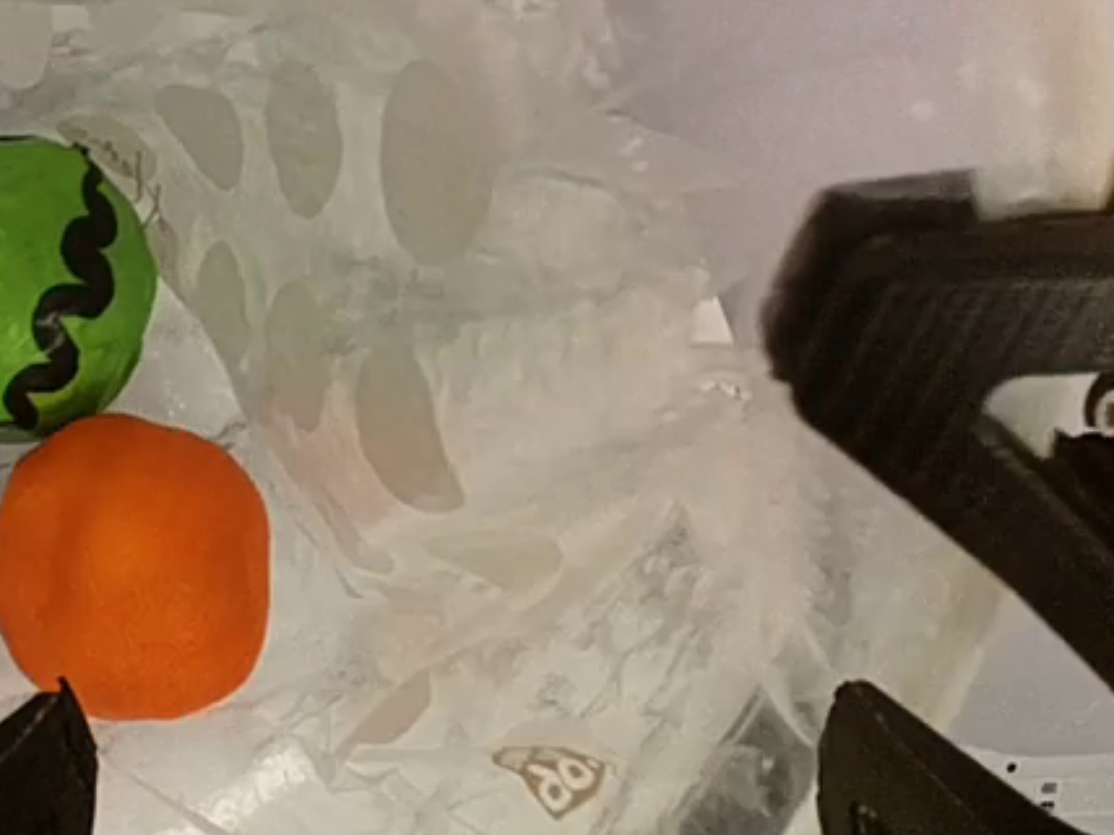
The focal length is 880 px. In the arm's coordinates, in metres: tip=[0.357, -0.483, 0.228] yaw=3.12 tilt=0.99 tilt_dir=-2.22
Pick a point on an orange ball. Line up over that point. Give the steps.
Orange ball: at (131, 547)
Where the gripper would land: (118, 658)
Error right in the picture: about 0.000 m
Error up in the picture: about 0.025 m
Picture right, in the arm's axes = (cos(yaw), sin(yaw)) = (cos(3.12), sin(3.12)) = (-1.000, 0.022)
Picture up, in the arm's axes = (-sin(yaw), cos(yaw)) = (-0.022, -1.000)
Move = error right * picture right + error up * picture up = 0.000 * (-1.000, 0.022) + 0.025 * (-0.022, -1.000) = (-0.001, -0.025) m
New position = tip + move = (0.357, -0.483) + (-0.001, -0.025) = (0.356, -0.508) m
Distance to move = sqrt((-0.001)^2 + (-0.025)^2) = 0.025 m
Lined up to begin with (within 0.02 m)? 0.025 >= 0.02, so no
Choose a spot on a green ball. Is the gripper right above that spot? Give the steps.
Green ball: at (9, 290)
Where the gripper would land: (118, 658)
Error right in the picture: about -0.031 m
Error up in the picture: about 0.078 m
Picture right, in the arm's axes = (cos(yaw), sin(yaw)) = (cos(3.12), sin(3.12)) = (-1.000, 0.022)
Picture up, in the arm's axes = (-sin(yaw), cos(yaw)) = (-0.022, -1.000)
Move = error right * picture right + error up * picture up = -0.031 * (-1.000, 0.022) + 0.078 * (-0.022, -1.000) = (0.029, -0.079) m
New position = tip + move = (0.357, -0.483) + (0.029, -0.079) = (0.386, -0.562) m
Distance to move = sqrt(0.029^2 + (-0.079)^2) = 0.084 m
Lined up (within 0.02 m)? 0.084 >= 0.02, so no
